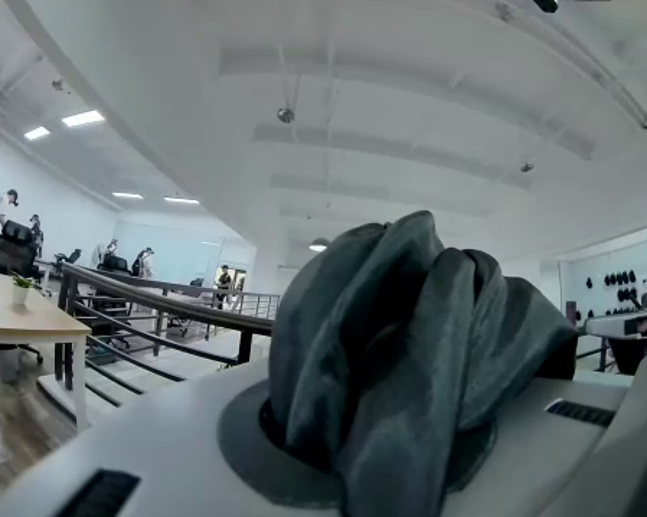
**Question:** In this picture, how far from the camera is the spot at pixel (333, 208) in centimeters? Roughly is fine. Spell it out.
**Answer:** five hundred fifty-eight centimetres

**Question:** How far back from the lens is the spot at pixel (494, 169) in centimeters? Roughly is fine. Spell it out.
**Answer:** three hundred eighteen centimetres

**Question:** Give me the difference in range between the spot at pixel (294, 101) and the spot at pixel (445, 101), the first being farther. Report lengths in centimeters. Roughly is fine. Spell it out.
**Answer:** fifty-two centimetres

**Question:** How far into the scene is the spot at pixel (493, 183), counting from the camera in centimeters? Roughly is fine. Spell it out.
**Answer:** three hundred forty-seven centimetres

**Question:** Distance between the spot at pixel (333, 208) and the spot at pixel (494, 169) please
Report lengths in centimeters. Roughly is fine. Spell it out.
**Answer:** three hundred eighty-five centimetres

**Question:** Please tell me the depth of the spot at pixel (460, 91) as seen from the camera. Report lengths in centimeters. Roughly is fine. Spell it out.
**Answer:** one hundred eighty-seven centimetres

**Question:** Give the depth of the spot at pixel (368, 90) relative to the camera. Report lengths in centimeters. Roughly is fine. Spell it out.
**Answer:** two hundred twenty-seven centimetres

